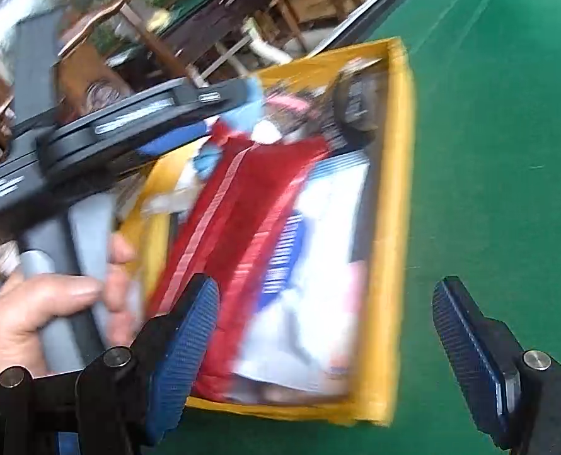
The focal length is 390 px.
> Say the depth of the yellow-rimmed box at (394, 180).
About 8.3 in.
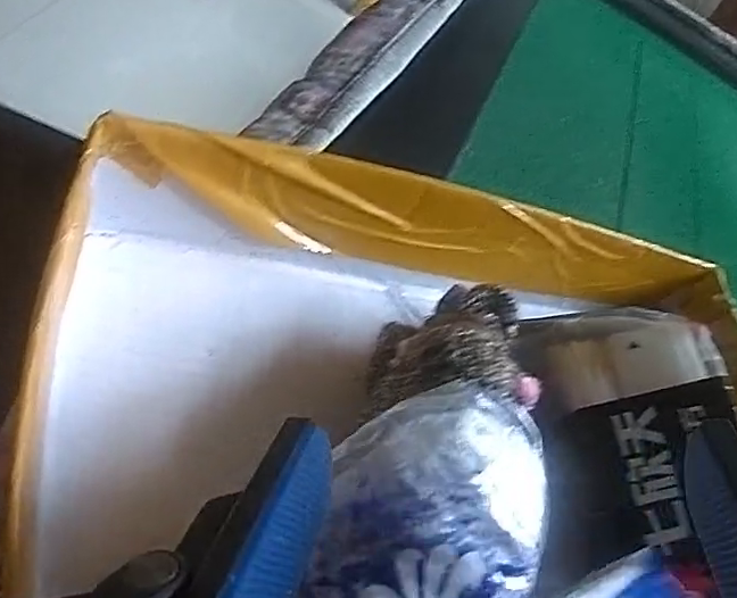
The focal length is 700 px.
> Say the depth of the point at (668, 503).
About 7.0 in.
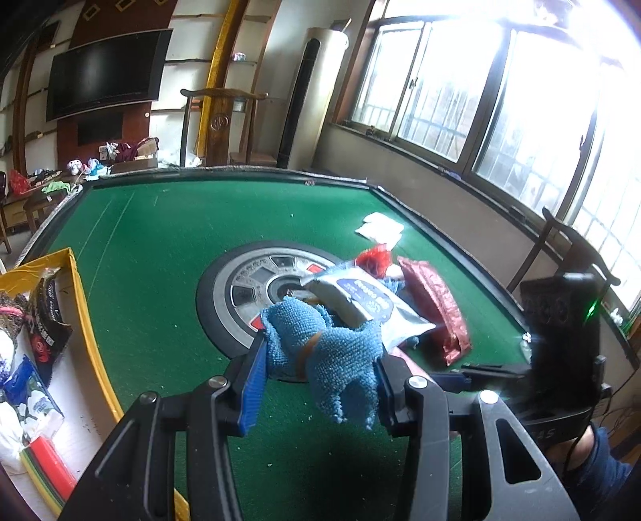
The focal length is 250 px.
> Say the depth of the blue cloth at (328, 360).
About 3.5 in.
